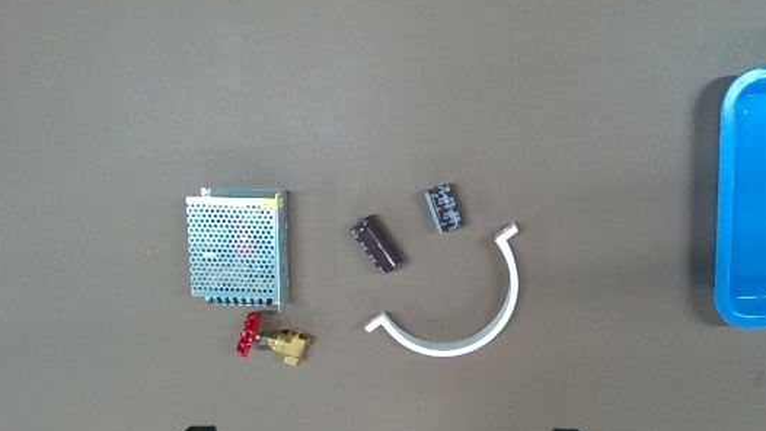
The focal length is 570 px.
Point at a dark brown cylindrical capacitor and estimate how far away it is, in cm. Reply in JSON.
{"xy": [367, 232], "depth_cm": 60.5}
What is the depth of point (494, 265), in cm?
62.5
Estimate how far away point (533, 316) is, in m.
0.633
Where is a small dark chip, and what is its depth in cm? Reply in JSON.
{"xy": [441, 203], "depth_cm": 59.2}
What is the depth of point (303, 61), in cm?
59.6
